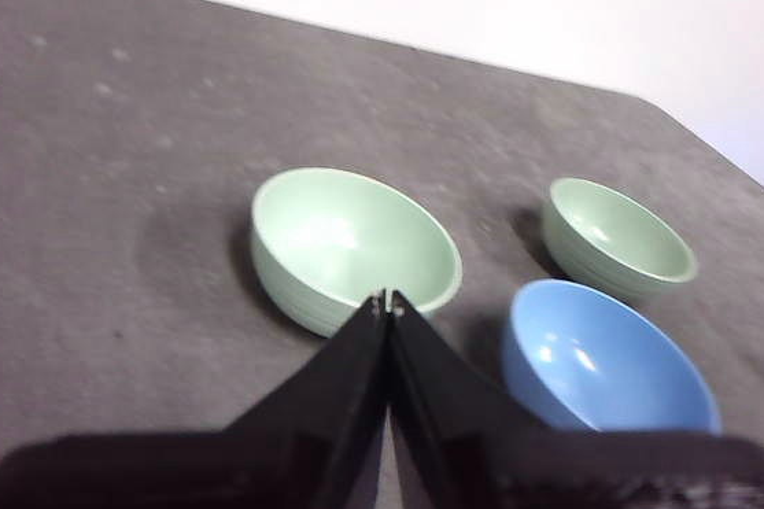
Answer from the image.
1. To put the blue bowl near (587, 364) at the image centre by sliding the object itself, should it move left or right?
A) left B) right
A) left
2. Does the left side of the frame lie nearer to the blue bowl near (587, 364) than the right side does?
A) no B) yes
A) no
